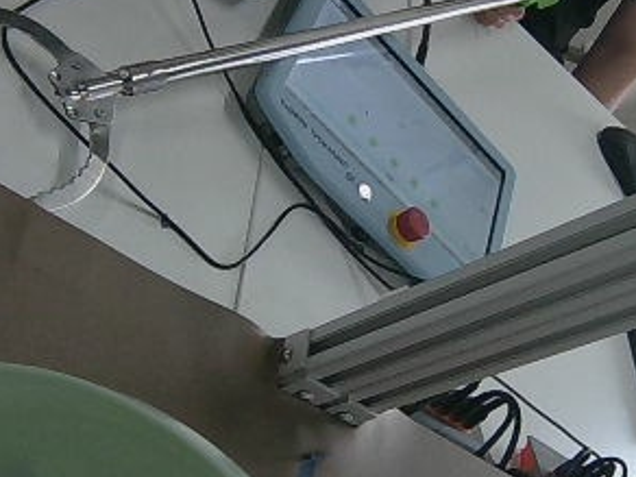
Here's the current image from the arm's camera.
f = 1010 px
how much behind the point at (547, 88) is the point at (593, 68)
a) 22 centimetres b) 13 centimetres
a
depth of the point at (382, 390)
a) 57 centimetres b) 33 centimetres
a
how much farther is the point at (421, 245) compared to the point at (7, 181)
a) 36 centimetres b) 25 centimetres c) 52 centimetres d) 18 centimetres
b
